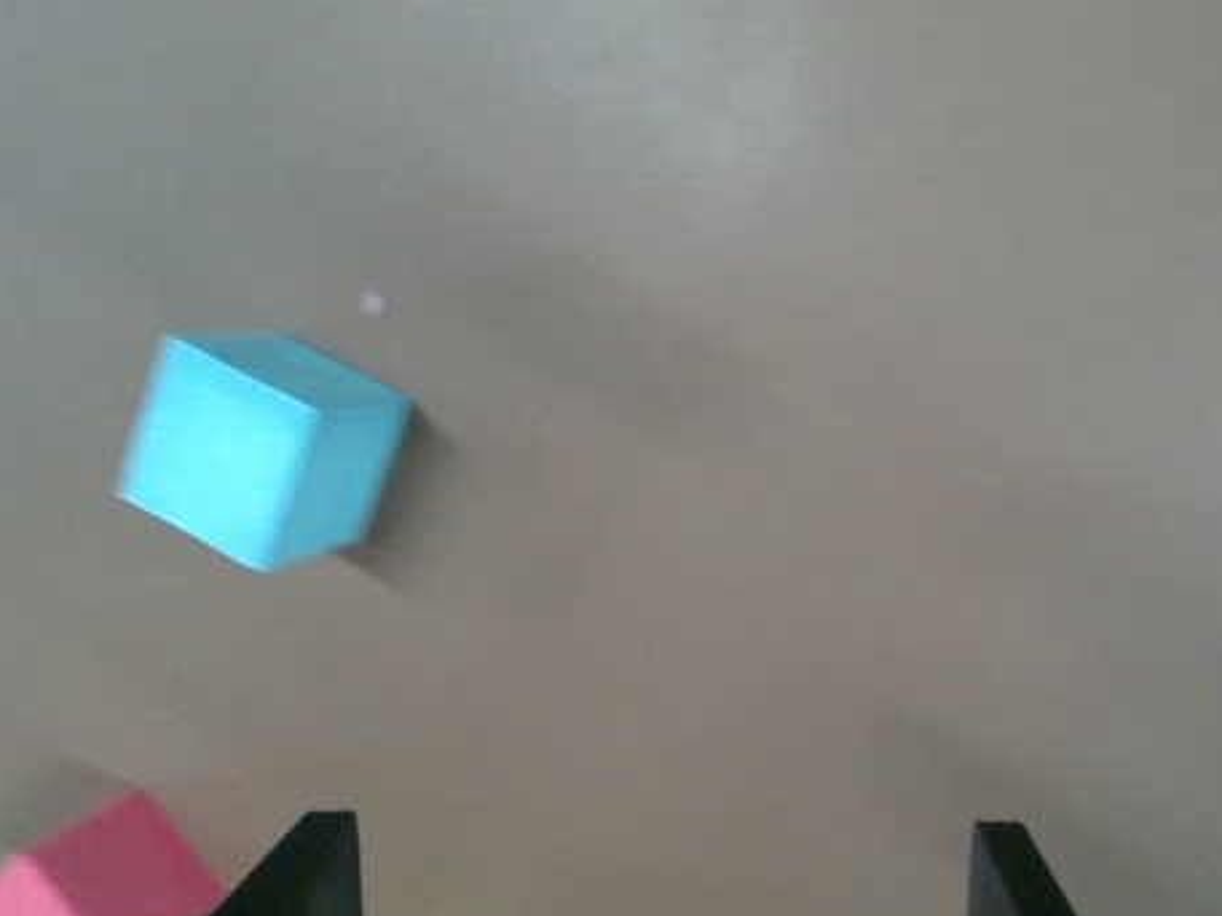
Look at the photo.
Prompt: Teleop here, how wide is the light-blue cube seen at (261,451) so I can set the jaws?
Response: 8.6 cm

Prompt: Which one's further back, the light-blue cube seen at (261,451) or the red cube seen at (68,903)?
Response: The red cube

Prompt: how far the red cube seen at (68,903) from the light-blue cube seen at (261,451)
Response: 20.6 cm

